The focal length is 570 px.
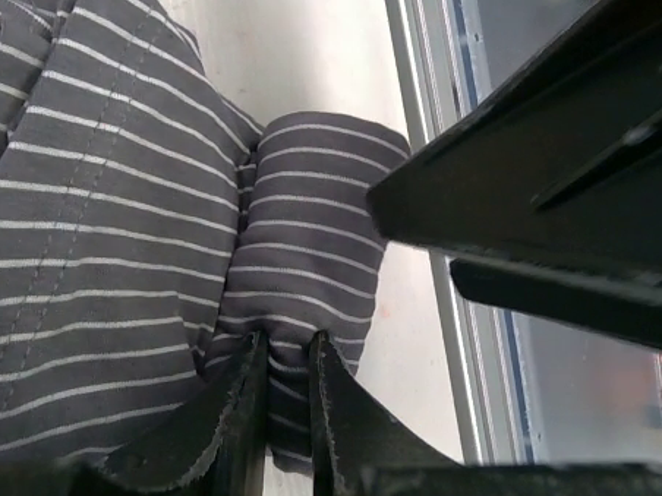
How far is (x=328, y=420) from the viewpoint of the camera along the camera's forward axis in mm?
87

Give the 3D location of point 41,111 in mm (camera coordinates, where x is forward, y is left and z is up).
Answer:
(110, 57, 27)

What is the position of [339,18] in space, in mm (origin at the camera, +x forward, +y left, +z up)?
(227, -3, 92)

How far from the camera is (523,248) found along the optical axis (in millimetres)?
103

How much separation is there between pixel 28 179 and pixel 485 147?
0.296ft

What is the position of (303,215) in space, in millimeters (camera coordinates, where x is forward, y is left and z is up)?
(147, 7, 8)

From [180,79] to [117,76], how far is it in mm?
18

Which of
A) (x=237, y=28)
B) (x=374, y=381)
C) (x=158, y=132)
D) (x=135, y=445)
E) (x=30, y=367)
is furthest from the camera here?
(x=374, y=381)

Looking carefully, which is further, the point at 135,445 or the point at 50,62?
the point at 50,62

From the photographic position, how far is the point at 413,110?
0.882ft

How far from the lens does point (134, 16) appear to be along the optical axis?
127 mm

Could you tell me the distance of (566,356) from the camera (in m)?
0.412

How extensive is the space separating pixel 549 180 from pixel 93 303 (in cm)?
9.4

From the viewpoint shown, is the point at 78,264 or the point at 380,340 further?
the point at 380,340

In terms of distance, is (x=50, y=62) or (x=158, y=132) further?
(x=158, y=132)

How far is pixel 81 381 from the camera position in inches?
4.55

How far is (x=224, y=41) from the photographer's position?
175mm

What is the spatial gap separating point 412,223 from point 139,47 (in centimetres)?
7.3

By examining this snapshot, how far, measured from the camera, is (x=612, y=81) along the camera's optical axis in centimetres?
10.1

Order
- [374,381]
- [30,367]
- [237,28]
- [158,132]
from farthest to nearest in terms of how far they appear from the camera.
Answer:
[374,381], [237,28], [158,132], [30,367]

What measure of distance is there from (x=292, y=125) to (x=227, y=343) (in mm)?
61

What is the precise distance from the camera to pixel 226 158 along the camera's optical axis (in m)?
0.152

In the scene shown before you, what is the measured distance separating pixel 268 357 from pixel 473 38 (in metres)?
0.249
